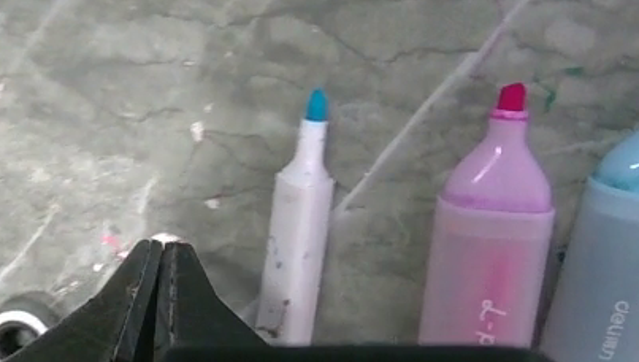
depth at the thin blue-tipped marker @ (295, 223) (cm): 15.7
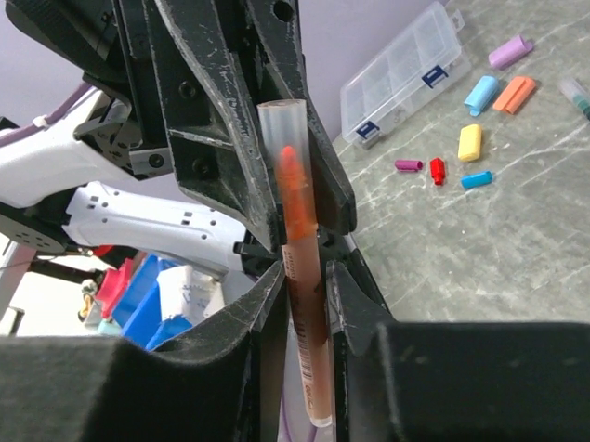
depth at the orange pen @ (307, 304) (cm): 12.8
